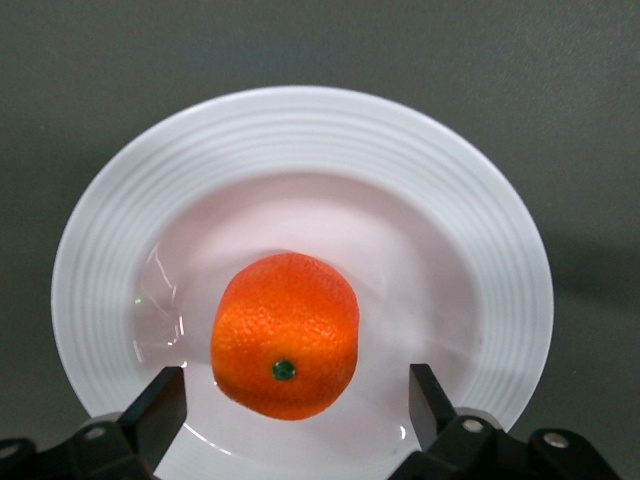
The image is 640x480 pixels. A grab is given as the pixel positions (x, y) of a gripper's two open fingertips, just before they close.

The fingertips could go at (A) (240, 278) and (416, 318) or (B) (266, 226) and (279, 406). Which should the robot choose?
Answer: B

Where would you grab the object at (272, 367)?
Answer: [[195, 312], [381, 336]]

